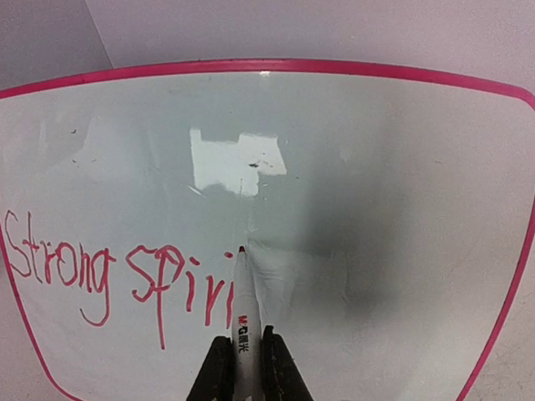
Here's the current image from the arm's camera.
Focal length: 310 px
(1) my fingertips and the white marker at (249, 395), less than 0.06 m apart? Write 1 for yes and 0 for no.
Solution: 1
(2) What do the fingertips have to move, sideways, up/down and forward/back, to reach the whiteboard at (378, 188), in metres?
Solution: right 0.059, up 0.027, forward 0.062
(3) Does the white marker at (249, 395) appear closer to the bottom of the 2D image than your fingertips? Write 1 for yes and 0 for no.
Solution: 1
